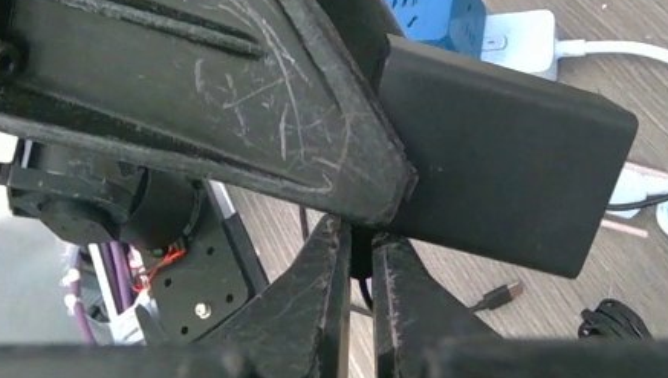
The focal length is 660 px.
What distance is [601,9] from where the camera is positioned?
41.0 centimetres

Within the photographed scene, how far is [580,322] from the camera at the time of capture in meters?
0.36

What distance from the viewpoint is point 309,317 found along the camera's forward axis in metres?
0.09

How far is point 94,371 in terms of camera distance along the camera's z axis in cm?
3.4

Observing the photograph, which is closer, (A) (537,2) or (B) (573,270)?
(B) (573,270)

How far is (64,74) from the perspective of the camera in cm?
11.8

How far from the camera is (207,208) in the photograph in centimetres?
49.1

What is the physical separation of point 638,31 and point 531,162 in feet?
1.08

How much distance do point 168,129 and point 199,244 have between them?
0.38 meters

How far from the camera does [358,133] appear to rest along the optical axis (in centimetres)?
11.2

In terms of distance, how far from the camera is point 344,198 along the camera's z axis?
0.12 metres

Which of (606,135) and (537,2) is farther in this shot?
(537,2)

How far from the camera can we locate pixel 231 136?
116 mm

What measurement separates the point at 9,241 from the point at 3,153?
242 millimetres

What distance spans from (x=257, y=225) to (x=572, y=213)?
0.37m

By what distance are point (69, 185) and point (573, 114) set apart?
0.33 m

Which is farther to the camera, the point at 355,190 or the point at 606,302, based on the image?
the point at 606,302

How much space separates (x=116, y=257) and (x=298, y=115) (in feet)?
1.48

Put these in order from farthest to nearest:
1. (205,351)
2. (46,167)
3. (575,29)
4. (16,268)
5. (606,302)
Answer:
(16,268)
(575,29)
(46,167)
(606,302)
(205,351)

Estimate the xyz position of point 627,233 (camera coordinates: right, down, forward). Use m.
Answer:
(0.164, 0.025, 0.360)

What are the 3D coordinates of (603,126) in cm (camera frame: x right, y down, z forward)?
(4.8, -1.1, 11.5)

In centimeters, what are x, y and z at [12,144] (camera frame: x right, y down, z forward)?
(-18.1, -2.6, 38.3)

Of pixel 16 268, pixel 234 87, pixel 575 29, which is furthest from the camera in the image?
pixel 16 268
